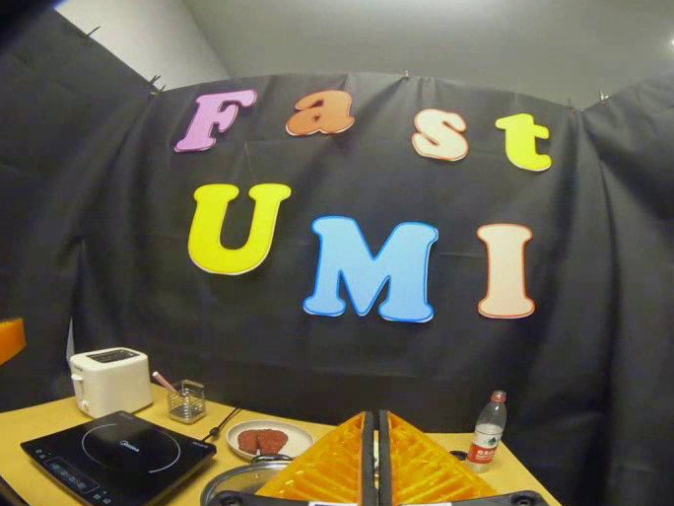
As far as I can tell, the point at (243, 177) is 101 centimetres from the camera.
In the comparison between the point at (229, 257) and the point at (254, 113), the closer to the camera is the point at (229, 257).
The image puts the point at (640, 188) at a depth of 61 centimetres.
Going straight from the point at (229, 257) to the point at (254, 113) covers 64 centimetres.
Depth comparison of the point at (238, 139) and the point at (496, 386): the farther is the point at (238, 139).
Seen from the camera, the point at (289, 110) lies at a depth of 108 centimetres.
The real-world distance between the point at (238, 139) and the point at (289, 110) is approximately 22 centimetres.
